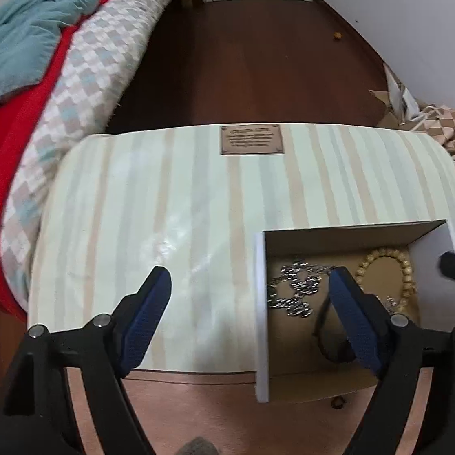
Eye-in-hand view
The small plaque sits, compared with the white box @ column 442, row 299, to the left in the photo.
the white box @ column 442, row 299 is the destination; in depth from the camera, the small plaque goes closer
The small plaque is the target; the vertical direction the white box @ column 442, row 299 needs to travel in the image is up.
